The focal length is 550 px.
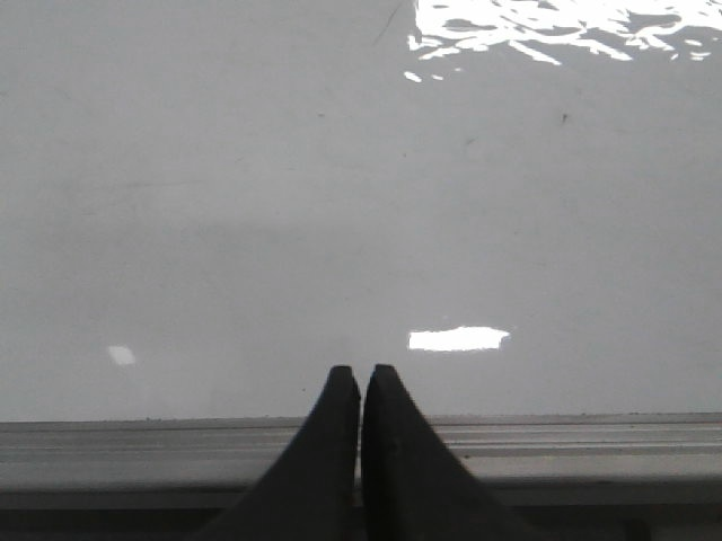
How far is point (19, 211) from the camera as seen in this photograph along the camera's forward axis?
0.591 ft

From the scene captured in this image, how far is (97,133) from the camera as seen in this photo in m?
0.182

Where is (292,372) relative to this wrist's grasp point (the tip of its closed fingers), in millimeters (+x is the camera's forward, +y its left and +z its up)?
(59, 21, -6)

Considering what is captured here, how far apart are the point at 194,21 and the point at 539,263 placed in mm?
136

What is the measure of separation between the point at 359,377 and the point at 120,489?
0.086 metres

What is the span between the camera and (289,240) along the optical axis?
0.178 m

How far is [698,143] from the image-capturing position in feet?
0.580

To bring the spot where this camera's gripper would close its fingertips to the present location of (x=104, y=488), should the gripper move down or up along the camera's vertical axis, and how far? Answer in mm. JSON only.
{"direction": "down", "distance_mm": 31}

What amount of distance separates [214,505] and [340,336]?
0.191 ft

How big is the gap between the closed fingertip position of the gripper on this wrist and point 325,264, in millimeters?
68

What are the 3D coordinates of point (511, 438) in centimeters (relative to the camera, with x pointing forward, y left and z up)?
(16.8, -4.5, -5.7)

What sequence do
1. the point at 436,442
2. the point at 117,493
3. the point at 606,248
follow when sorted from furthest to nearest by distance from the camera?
the point at 606,248 > the point at 117,493 > the point at 436,442

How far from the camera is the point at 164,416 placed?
176mm

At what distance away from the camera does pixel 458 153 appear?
0.179 meters

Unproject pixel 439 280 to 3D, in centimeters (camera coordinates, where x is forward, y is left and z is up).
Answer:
(17.6, -2.5, -1.0)

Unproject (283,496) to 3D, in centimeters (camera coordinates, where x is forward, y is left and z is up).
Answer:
(6.9, 1.0, -3.1)

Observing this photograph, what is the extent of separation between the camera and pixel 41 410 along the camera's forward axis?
17.7 centimetres

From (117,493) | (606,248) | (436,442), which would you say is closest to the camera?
(436,442)

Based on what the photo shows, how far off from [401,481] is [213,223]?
124mm

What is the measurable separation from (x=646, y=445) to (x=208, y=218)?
0.493 feet

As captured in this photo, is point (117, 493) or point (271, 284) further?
point (271, 284)

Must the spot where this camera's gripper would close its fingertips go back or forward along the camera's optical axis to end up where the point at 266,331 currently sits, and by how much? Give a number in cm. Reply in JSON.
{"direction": "forward", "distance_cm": 6.0}

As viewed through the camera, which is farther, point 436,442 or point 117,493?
point 117,493

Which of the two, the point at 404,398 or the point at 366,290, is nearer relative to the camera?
the point at 404,398

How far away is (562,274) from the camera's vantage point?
0.575 feet

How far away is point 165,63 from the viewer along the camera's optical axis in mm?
182

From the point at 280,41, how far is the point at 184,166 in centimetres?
5.1
